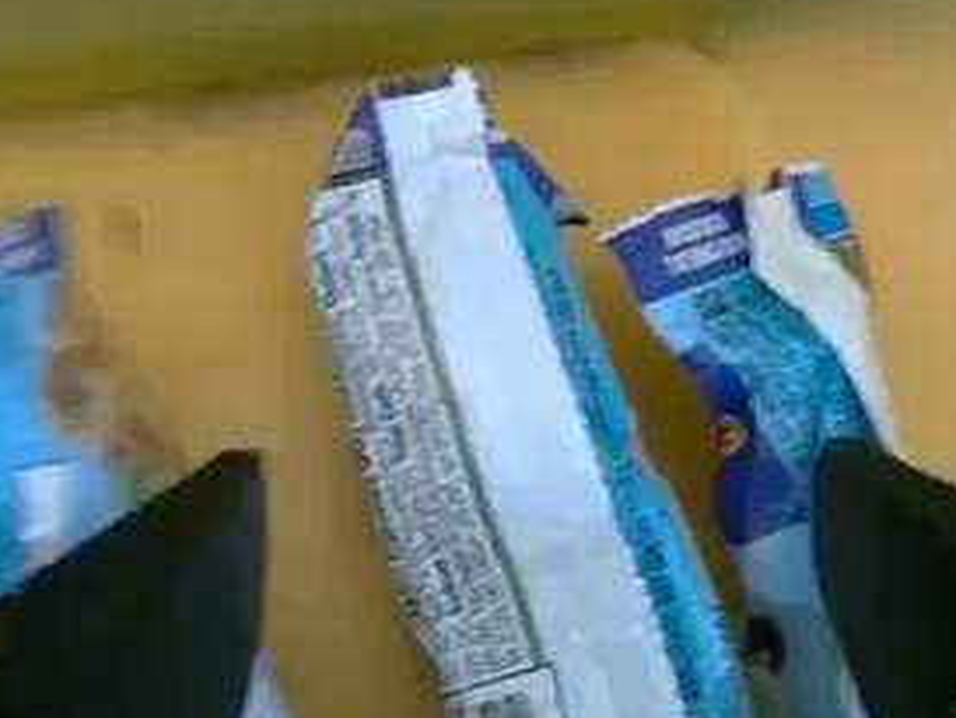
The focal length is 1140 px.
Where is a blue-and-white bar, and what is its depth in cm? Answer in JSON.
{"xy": [488, 481], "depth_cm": 13.9}
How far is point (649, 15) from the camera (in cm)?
17.9
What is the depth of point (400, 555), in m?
0.144
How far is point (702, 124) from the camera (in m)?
0.185
